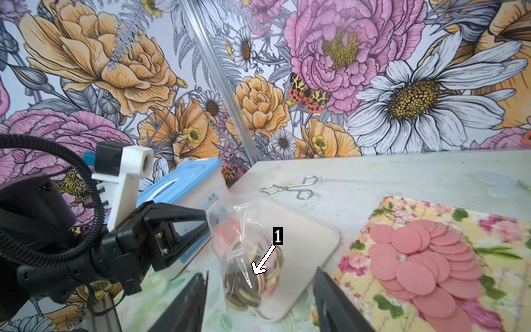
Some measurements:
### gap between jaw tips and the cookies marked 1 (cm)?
13 centimeters

